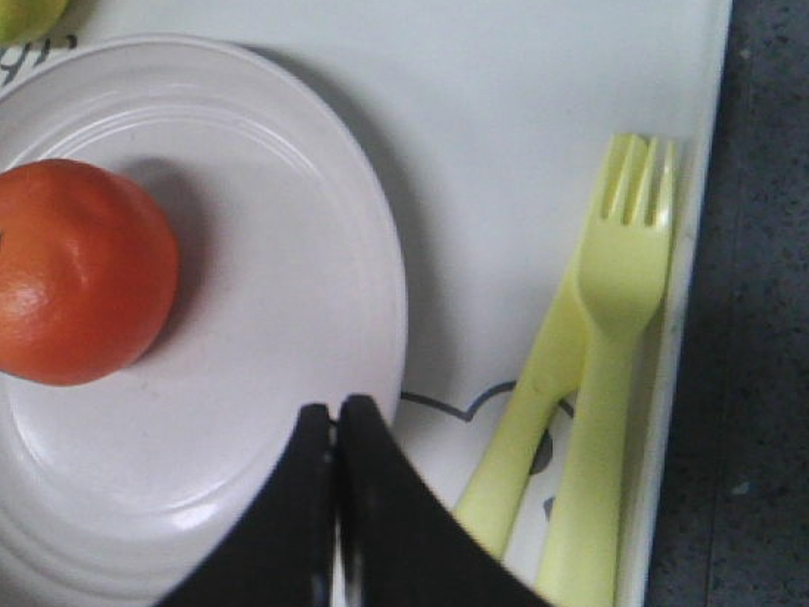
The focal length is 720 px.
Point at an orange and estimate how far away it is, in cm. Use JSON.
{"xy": [61, 267], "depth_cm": 20.3}
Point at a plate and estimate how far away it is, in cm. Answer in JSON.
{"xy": [80, 498], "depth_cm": 25.0}
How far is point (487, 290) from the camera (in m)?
0.23
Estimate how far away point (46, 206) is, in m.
0.21
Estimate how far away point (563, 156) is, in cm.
22.6
